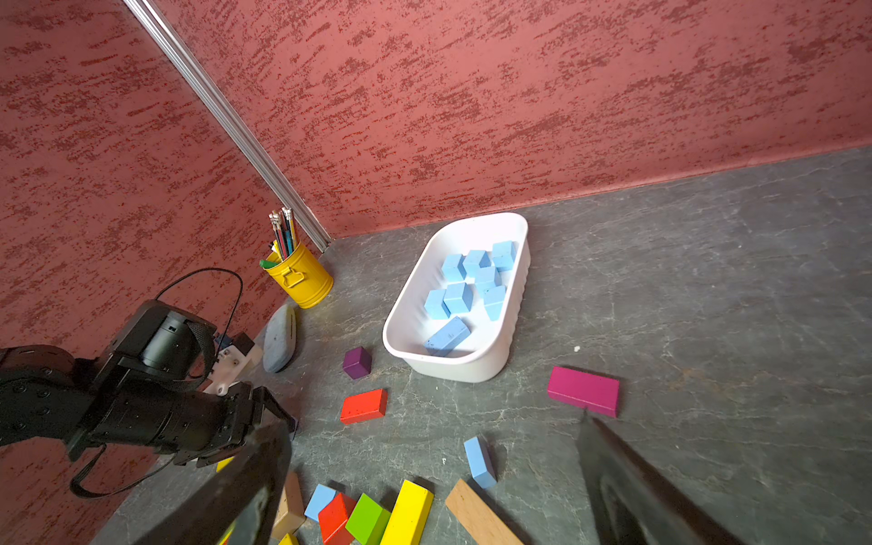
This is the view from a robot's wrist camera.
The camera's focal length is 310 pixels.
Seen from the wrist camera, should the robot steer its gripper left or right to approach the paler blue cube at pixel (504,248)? right
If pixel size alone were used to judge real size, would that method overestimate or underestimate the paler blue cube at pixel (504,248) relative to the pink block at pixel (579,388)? underestimate
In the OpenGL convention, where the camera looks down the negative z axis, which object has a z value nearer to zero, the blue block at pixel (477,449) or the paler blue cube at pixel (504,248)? the blue block
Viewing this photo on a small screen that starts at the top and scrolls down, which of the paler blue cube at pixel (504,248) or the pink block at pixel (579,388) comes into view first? the paler blue cube
